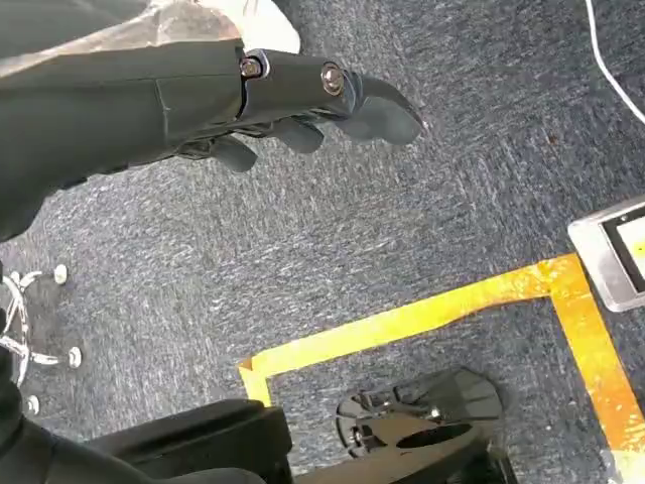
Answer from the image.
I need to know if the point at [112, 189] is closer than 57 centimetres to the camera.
nope
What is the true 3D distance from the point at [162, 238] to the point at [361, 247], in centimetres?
41.6 centimetres
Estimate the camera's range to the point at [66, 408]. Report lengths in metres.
0.908 metres
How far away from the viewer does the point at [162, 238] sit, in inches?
32.7 inches
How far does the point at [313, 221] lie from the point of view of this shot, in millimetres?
680 millimetres
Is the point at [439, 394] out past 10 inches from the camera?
yep
